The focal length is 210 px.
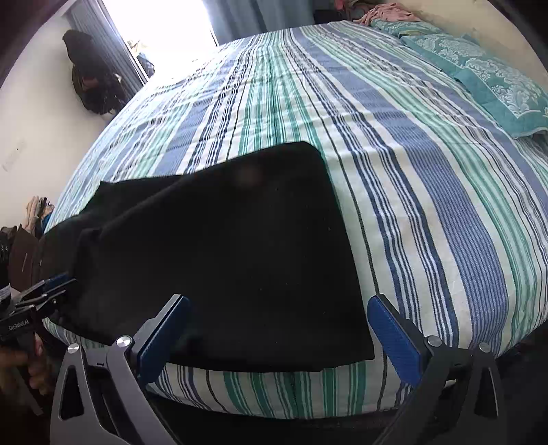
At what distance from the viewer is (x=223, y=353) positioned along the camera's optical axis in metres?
0.116

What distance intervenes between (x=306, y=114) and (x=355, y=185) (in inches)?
6.17

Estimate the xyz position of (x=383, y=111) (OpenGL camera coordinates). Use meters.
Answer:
(0.153, 0.179, -0.236)

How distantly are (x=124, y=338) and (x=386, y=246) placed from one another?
0.167 meters

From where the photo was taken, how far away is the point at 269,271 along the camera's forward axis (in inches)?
5.33

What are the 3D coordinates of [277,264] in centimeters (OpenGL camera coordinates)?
(0.0, -1.9, -13.6)

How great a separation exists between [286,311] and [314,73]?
19.22 inches

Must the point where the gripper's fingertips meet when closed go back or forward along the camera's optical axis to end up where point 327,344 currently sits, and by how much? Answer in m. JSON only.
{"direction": "back", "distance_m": 0.022}

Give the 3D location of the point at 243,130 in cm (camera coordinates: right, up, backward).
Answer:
(-4.9, 14.8, -26.9)

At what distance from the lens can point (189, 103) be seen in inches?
15.99

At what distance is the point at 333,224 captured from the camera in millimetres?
143

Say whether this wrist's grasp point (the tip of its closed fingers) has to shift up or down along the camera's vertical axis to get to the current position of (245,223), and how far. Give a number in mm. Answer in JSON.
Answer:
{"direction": "up", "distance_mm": 46}

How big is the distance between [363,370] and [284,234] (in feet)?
0.351

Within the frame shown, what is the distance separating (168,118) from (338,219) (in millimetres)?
472

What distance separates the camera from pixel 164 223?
174 millimetres

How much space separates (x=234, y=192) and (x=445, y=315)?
0.191 metres

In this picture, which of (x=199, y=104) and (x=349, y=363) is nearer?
(x=349, y=363)

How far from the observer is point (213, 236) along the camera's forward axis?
0.521 ft

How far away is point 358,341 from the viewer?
106 mm

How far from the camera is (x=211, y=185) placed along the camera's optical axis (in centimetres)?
17.6

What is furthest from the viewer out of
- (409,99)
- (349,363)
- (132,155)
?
(132,155)

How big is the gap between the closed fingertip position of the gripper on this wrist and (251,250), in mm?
36

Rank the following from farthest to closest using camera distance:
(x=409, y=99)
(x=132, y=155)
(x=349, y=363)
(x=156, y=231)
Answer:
1. (x=132, y=155)
2. (x=409, y=99)
3. (x=156, y=231)
4. (x=349, y=363)

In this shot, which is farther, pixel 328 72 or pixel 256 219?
pixel 328 72

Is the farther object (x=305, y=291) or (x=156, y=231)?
(x=156, y=231)

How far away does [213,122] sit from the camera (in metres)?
0.311

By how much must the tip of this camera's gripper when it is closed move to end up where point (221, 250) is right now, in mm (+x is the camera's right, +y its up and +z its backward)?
(-43, 25, -22)
